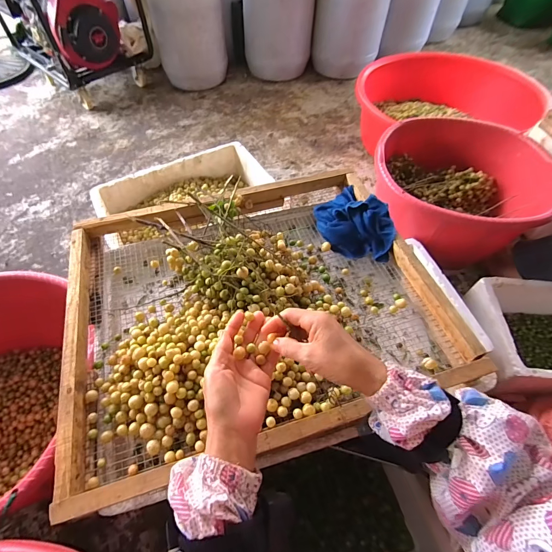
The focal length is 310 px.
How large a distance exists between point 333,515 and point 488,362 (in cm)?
41.1

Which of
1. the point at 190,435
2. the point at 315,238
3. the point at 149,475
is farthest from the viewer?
the point at 315,238

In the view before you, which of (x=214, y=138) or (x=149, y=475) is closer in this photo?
(x=149, y=475)

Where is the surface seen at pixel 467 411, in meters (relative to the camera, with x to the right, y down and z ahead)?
(0.182, 0.130, 0.313)

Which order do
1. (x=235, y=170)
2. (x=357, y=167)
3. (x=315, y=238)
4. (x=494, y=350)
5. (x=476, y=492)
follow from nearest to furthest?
(x=476, y=492) < (x=315, y=238) < (x=494, y=350) < (x=235, y=170) < (x=357, y=167)

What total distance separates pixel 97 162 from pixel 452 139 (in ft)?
4.36

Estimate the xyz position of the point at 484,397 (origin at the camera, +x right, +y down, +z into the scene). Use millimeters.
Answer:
(208, 123, 331)

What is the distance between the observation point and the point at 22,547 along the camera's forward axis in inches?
15.49

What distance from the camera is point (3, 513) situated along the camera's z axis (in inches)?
16.11

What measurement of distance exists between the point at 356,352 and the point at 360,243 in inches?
12.12

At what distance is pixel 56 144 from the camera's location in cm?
130.0

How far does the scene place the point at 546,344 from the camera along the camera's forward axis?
2.627 feet

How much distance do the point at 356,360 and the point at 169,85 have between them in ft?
5.82

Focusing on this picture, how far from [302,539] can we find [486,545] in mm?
408

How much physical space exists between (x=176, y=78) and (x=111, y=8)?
0.35 metres

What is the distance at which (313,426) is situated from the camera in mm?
393

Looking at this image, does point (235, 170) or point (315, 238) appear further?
point (235, 170)

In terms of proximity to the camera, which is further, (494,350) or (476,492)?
(494,350)

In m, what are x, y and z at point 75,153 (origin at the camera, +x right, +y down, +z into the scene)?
(-0.864, -0.524, 1.272)

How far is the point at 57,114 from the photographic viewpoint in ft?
4.60

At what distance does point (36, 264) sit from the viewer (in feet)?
3.16

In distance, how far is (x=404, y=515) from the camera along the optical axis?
23.93 inches

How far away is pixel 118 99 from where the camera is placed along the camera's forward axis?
149.0 centimetres
